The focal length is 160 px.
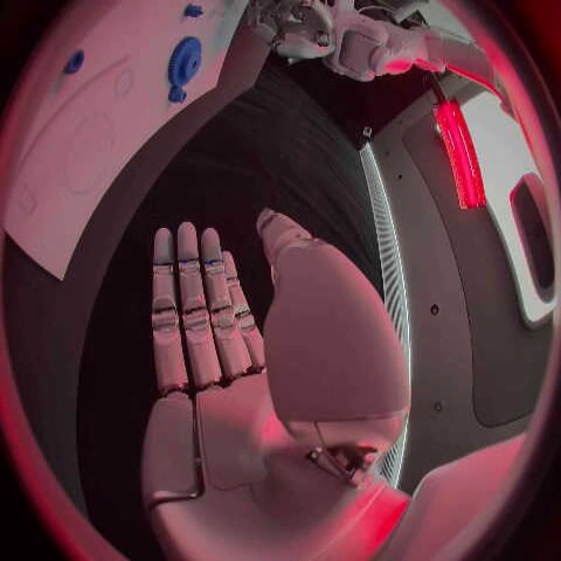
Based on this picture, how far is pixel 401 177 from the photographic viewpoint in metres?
1.461

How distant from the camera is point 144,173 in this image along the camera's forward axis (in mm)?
174

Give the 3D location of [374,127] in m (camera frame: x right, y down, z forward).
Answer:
(1.667, -2.064, 1.872)

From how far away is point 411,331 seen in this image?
1.129m

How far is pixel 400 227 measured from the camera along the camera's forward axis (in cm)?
143.3

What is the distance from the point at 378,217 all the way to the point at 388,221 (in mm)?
157

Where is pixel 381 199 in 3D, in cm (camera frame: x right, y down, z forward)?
(135.7, -83.5, 165.7)

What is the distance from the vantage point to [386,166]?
1696 mm

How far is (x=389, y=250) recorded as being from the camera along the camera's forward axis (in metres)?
1.418

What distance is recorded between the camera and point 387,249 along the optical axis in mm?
1420

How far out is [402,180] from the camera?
4.732 ft

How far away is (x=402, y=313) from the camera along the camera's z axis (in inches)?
47.53

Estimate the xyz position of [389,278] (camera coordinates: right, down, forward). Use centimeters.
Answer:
(112.0, -1.3, 131.5)

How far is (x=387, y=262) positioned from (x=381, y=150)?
62.79 inches
